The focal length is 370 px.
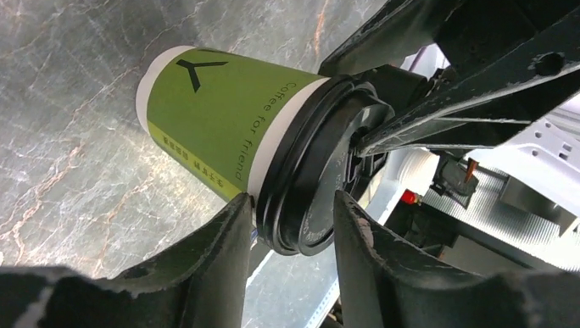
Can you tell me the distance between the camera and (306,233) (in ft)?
0.491

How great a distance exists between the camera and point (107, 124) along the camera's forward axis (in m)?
0.191

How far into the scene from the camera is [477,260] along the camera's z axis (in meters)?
3.914

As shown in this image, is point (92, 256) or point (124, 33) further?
point (92, 256)

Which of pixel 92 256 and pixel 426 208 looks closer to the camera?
pixel 92 256

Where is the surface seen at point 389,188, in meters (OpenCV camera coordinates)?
(0.215, 0.053, 0.791)

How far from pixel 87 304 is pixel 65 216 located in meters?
0.187

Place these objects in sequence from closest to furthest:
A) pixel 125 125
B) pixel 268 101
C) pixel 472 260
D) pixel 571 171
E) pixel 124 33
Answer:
1. pixel 268 101
2. pixel 124 33
3. pixel 125 125
4. pixel 571 171
5. pixel 472 260

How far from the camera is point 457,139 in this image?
18.0cm

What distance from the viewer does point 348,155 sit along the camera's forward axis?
6.16 inches

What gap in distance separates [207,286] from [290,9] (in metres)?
0.244

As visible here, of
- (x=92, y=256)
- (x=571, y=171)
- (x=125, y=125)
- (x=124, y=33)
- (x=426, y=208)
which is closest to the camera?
(x=124, y=33)

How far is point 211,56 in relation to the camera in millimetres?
188

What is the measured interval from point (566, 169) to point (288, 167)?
0.333 metres

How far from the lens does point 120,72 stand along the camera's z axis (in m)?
0.185

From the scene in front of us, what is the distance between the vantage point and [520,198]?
3767mm

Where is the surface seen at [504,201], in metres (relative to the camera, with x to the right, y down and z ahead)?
(2.271, 0.395, 3.842)

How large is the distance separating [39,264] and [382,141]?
18.7 centimetres

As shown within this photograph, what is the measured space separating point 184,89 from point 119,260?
0.133 m

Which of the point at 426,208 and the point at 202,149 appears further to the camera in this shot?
the point at 426,208

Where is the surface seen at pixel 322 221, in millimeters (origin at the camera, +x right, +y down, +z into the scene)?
(14, 25, 160)

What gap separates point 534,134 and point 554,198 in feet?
0.238

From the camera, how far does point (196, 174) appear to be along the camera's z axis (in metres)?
0.174
